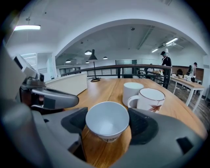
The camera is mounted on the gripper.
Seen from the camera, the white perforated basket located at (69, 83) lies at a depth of 24.1 cm.
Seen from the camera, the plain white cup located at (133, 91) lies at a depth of 15.6 cm.
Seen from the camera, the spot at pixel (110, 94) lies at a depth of 30.8 cm.
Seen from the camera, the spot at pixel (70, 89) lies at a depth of 25.5 cm.
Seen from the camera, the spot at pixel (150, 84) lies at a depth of 40.6 cm.
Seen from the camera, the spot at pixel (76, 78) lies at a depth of 29.1 cm.
